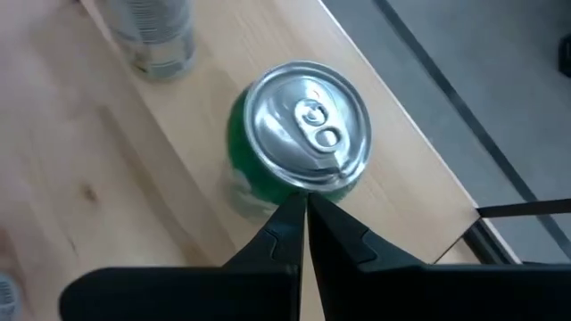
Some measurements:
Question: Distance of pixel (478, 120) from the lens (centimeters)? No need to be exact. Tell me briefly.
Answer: About 141 cm.

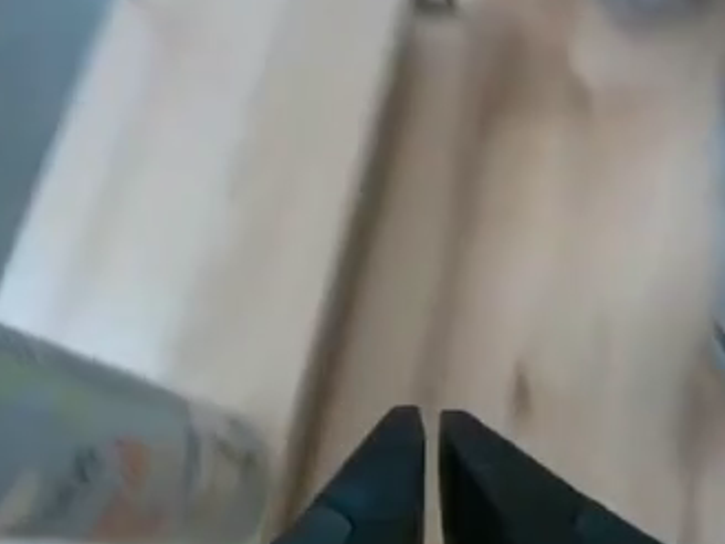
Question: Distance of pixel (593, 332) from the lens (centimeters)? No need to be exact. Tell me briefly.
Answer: About 29 cm.

